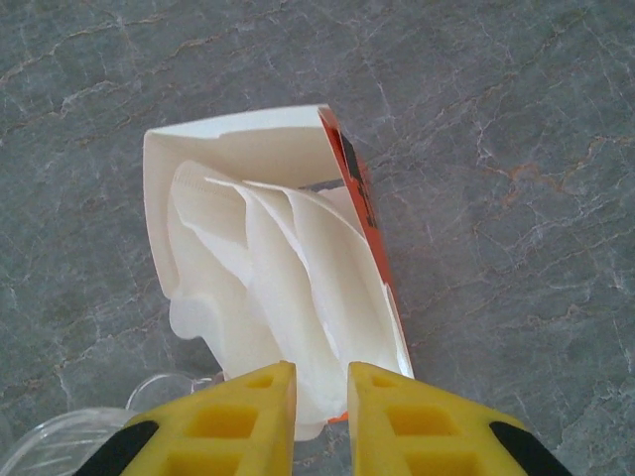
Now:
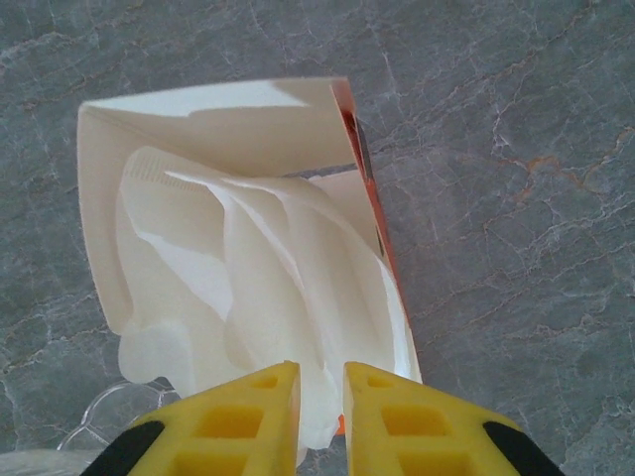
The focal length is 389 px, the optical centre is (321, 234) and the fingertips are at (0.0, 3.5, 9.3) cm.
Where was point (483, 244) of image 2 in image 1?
[474, 244]
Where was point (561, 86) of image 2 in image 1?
[535, 104]
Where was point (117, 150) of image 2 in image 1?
[169, 163]
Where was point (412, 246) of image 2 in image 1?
[410, 247]
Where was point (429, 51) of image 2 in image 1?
[417, 80]
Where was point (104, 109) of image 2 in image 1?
[161, 134]
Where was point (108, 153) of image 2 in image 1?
[165, 164]
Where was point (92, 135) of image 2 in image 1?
[152, 153]
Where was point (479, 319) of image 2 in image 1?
[474, 311]
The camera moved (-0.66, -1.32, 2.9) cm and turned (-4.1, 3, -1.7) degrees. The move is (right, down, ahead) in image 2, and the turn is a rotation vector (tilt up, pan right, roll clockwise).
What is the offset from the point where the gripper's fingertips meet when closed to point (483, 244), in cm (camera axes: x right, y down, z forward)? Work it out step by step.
Match in image 1: (474, 244)
Lens distortion: small
With the camera's turn undone = (474, 244) rotated by (4.1, -3, 1.7) degrees = (451, 220)
Disparity in x = 451 − 483 = -32 px
Pixels from centre = 451 − 321 = 130 px
Depth = (focal length × move right − pixels from centre × move ahead) ÷ disparity = (389 × (-0.66) − 130 × 2.9) ÷ (-32) = (-256.74 − 377) ÷ (-32) = -633.74 ÷ (-32) = 19.8 cm
Right of the camera = (x − centre x) × depth ÷ focal length = (483 − 321) × 19.8 ÷ 389 = 8.2 cm
Down from the camera = (y − centre y) × depth ÷ focal length = (244 − 234) × 19.8 ÷ 389 = 0.5 cm
Offset = (right, down, depth) − fingertips = (8.2, 0.5, 19.8) − (0.0, 3.5, 9.3) = (8.2, -3.0, 10.5) cm
Would closing now pinch that exact spot? no
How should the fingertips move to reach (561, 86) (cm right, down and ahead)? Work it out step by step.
Match in image 1: (535, 104)
Lens distortion: small
With the camera's turn undone = (535, 104) rotated by (4.1, -3, 1.7) degrees = (518, 83)
Disparity in x = 518 − 561 = -43 px
Pixels from centre = 518 − 321 = 197 px
Depth = (focal length × move right − pixels from centre × move ahead) ÷ disparity = (389 × (-0.66) − 197 × 2.9) ÷ (-43) = (-256.74 − 571.3) ÷ (-43) = -828.04 ÷ (-43) = 19.3 cm
Right of the camera = (x − centre x) × depth ÷ focal length = (561 − 321) × 19.3 ÷ 389 = 11.9 cm
Down from the camera = (y − centre y) × depth ÷ focal length = (86 − 234) × 19.3 ÷ 389 = -7.3 cm
Offset = (right, down, depth) − fingertips = (11.9, -7.3, 19.3) − (0.0, 3.5, 9.3) = (11.9, -10.8, 10.0) cm
Would closing now pinch that exact spot? no
